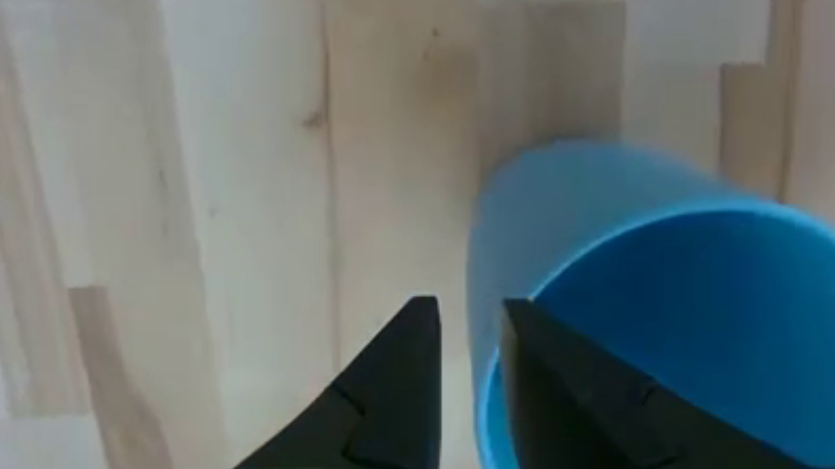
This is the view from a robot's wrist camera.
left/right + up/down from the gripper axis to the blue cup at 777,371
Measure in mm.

You'd move 67 mm right and 30 mm down.

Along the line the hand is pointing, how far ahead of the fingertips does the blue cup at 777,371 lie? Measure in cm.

About 3.2 cm along the axis.

